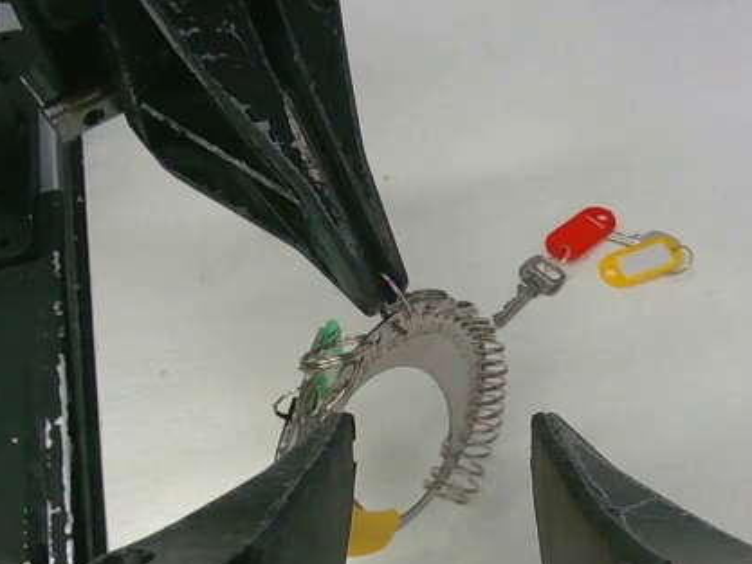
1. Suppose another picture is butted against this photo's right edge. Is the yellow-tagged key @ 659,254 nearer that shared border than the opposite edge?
Yes
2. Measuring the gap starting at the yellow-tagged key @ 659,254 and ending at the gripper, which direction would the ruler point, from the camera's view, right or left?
Left
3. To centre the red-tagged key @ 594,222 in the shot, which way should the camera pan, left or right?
Right
